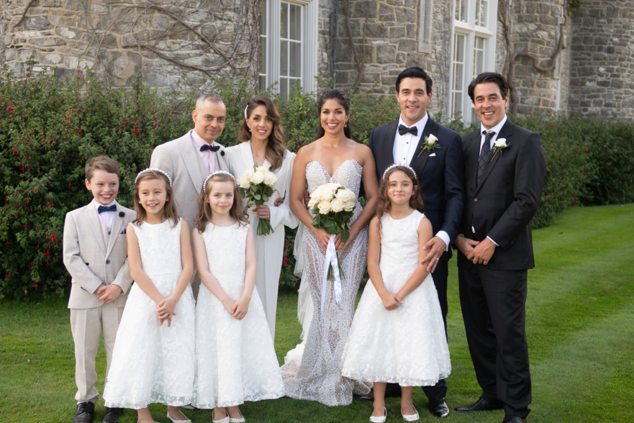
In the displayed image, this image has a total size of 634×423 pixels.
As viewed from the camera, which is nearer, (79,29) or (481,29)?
(79,29)

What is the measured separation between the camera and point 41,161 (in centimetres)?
651

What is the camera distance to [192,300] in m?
3.92

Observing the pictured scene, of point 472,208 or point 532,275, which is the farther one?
point 532,275

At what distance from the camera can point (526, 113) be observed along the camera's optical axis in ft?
55.4

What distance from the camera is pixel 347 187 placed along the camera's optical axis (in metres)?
4.34

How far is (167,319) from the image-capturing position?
12.4 ft

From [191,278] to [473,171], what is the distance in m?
1.92

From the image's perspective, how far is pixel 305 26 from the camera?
38.7 feet

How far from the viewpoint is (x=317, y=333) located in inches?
177

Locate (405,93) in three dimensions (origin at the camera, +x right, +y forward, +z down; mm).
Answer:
(584, 4191, -776)

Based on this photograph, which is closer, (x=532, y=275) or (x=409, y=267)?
(x=409, y=267)

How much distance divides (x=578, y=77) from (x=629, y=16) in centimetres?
220

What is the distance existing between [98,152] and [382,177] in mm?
3479

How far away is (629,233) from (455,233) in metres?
9.36

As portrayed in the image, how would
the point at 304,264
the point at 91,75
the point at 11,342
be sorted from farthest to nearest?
the point at 91,75 > the point at 11,342 > the point at 304,264

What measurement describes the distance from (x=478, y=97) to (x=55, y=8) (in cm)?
621

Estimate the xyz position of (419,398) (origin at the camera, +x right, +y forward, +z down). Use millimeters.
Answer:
(738, 4534, 1345)

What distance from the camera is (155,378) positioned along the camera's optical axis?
3.75 m

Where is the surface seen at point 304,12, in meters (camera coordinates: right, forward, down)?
(-0.23, 11.76, -3.69)

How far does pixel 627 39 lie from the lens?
19324 mm

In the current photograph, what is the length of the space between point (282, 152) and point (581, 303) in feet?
14.7

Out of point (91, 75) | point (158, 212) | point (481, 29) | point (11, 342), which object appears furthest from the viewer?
point (481, 29)
